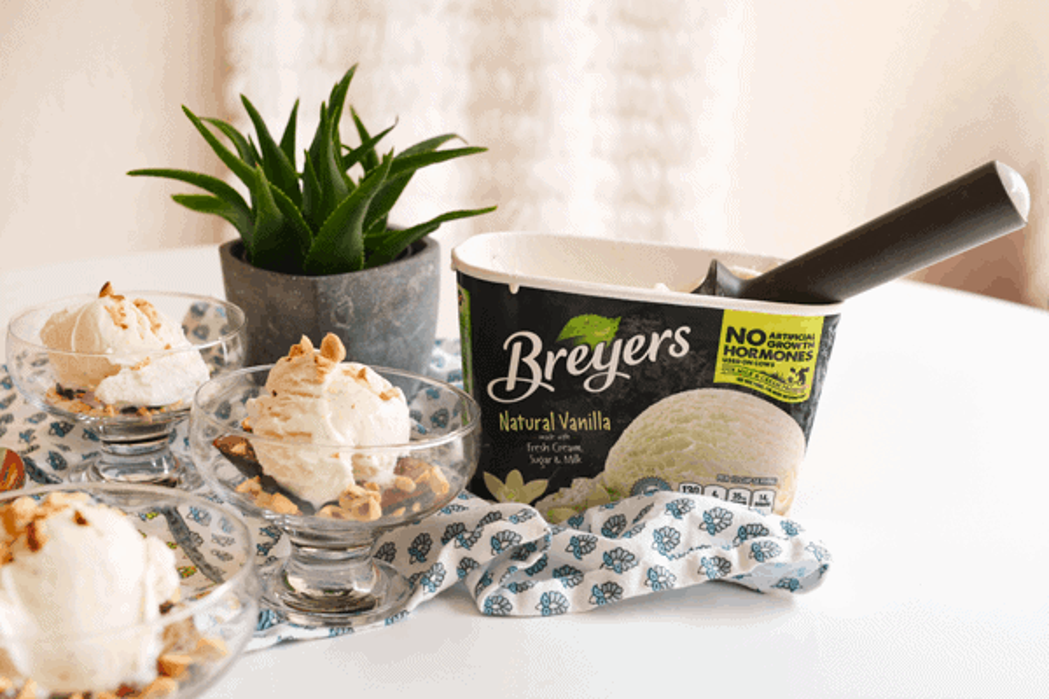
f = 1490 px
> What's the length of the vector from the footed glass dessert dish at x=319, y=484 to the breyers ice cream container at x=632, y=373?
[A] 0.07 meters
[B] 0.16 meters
B
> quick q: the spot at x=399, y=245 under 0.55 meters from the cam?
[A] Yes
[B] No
B
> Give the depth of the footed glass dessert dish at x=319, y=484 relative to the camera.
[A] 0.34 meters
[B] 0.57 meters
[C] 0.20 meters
B
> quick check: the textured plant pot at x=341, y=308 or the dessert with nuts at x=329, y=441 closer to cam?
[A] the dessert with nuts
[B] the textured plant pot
A
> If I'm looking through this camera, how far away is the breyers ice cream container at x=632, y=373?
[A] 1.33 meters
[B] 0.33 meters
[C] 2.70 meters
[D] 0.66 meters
D
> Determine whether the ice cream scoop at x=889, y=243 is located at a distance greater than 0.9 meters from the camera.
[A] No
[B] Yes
A
